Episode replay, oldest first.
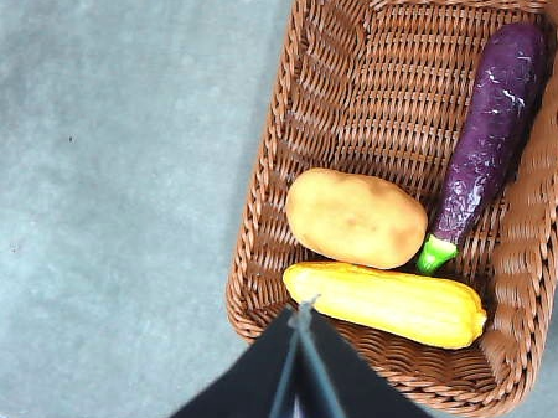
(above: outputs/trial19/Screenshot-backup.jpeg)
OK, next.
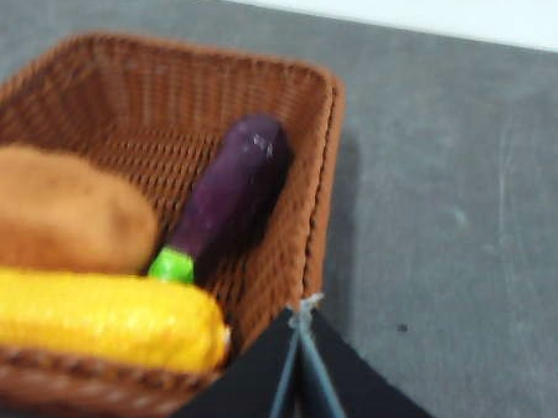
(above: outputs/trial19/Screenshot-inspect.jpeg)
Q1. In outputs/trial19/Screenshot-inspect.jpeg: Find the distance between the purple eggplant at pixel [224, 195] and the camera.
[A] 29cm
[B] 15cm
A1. A

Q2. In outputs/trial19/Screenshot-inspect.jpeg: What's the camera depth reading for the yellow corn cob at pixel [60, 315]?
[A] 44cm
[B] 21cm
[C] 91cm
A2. B

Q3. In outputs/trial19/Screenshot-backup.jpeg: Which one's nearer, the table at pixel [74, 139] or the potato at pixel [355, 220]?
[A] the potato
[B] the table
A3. A

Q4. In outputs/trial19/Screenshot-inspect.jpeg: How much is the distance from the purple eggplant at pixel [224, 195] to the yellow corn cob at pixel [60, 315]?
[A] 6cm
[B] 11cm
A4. B

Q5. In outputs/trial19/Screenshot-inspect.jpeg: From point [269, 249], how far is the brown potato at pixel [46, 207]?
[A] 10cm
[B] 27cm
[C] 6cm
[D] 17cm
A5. A

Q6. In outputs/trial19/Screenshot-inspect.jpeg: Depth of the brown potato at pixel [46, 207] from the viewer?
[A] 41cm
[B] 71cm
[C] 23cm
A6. C

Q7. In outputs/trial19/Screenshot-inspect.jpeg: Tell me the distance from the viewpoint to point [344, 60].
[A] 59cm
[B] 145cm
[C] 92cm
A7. A

